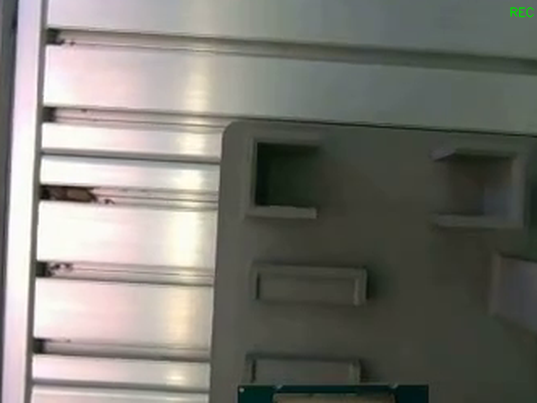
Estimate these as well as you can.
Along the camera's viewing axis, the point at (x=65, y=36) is 33.5 centimeters out.
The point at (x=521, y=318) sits 28.6 centimeters from the camera.
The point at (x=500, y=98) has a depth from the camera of 32.9 centimeters.
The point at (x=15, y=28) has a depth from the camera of 33.7 centimeters.
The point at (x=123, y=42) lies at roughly 33.4 centimeters from the camera.
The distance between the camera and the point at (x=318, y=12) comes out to 33.1 centimeters.
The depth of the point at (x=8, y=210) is 33.4 centimeters.
